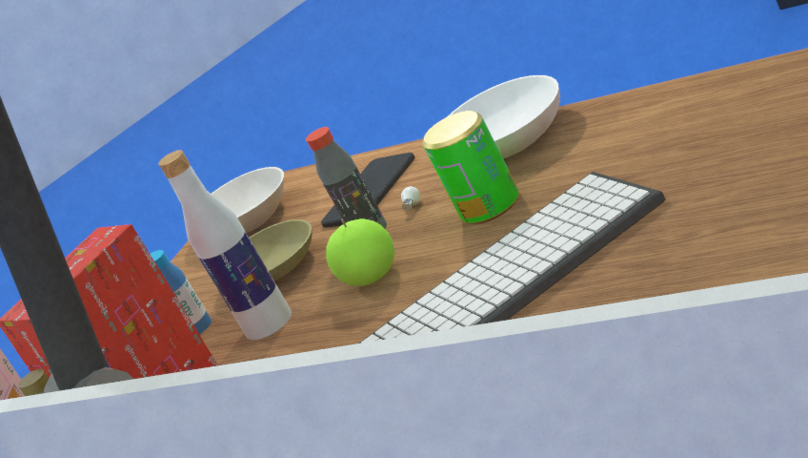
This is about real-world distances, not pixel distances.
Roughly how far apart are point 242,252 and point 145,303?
0.422 ft

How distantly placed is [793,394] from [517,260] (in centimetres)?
63.6

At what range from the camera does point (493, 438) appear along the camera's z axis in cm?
129.5

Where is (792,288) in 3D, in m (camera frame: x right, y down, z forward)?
(0.254, 0.039, 1.110)

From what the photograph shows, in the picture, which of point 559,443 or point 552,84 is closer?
point 559,443

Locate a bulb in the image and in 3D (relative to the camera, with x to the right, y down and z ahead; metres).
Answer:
(410, 197), at (0.007, -0.037, 2.032)

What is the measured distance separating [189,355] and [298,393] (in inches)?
21.28

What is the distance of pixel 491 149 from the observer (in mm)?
1897

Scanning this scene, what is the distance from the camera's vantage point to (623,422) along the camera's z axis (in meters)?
1.23

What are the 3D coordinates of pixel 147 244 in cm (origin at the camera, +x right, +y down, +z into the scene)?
(-70.5, 4.3, 466.3)

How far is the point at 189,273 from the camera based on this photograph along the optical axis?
2192 millimetres

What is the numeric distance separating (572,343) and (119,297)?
732 millimetres

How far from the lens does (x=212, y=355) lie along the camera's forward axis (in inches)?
74.63

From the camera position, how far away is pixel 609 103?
2.04 meters

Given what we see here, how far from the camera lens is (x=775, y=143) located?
1767 millimetres

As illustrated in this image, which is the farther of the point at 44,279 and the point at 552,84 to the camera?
the point at 552,84

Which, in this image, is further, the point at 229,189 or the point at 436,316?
the point at 229,189

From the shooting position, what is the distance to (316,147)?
198.0cm
